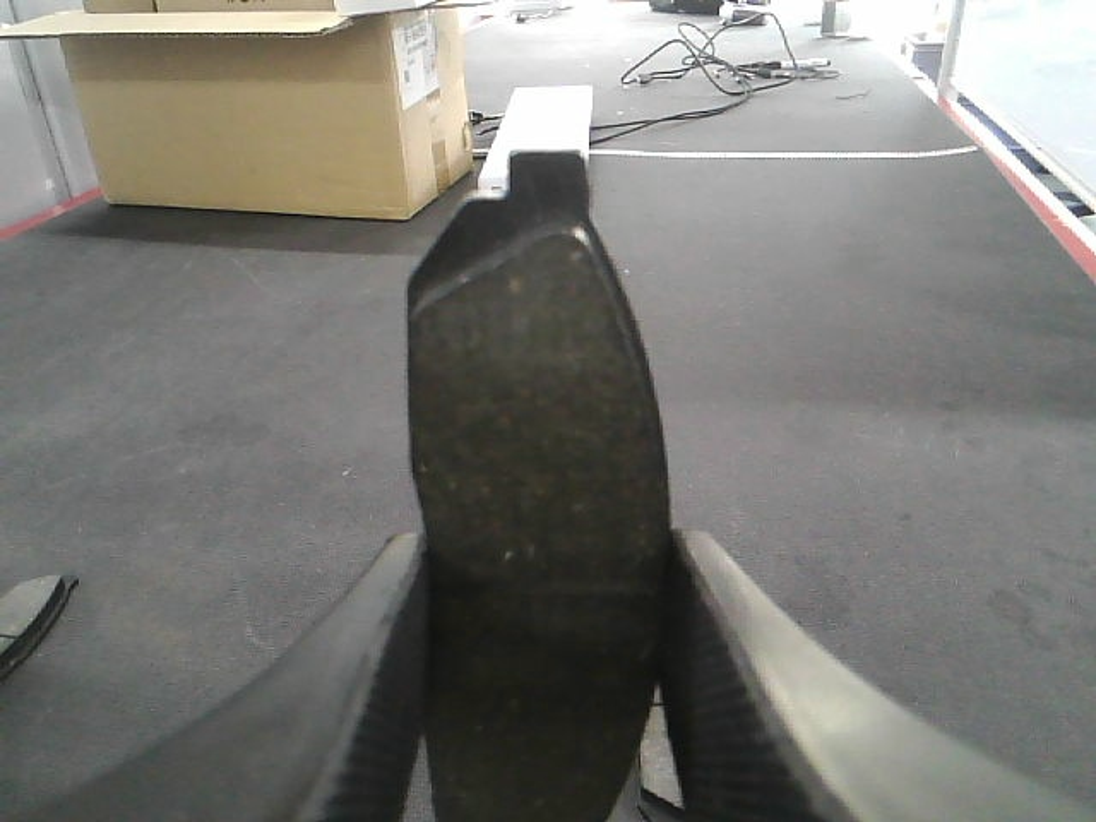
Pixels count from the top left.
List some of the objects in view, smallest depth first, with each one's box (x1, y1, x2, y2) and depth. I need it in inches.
- cardboard box: [0, 10, 471, 219]; 41.4 in
- black cable: [589, 7, 839, 146]; 70.8 in

